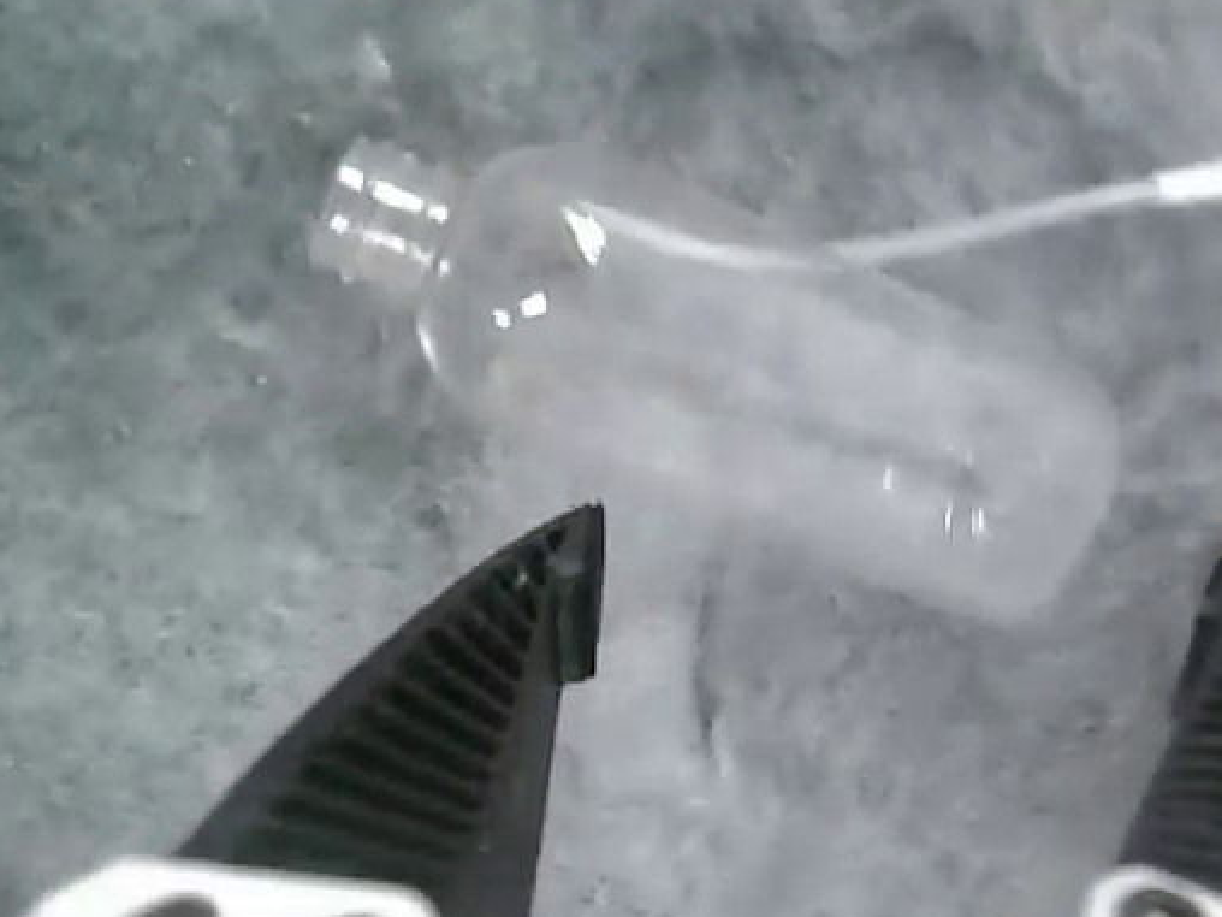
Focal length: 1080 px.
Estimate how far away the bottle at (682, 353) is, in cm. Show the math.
Physical span: about 13.8 cm
Edge pixels: (331, 189), (1087, 544)
Span in the image = sqrt((1087 - 331)^2 + (544 - 189)^2) = 835 px
Depth = focal length * physical span / span in the image = 1080 * 13.8 / 835 = 17.8 cm
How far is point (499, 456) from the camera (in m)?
0.173
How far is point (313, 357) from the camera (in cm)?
16.5
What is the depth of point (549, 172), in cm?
16.1
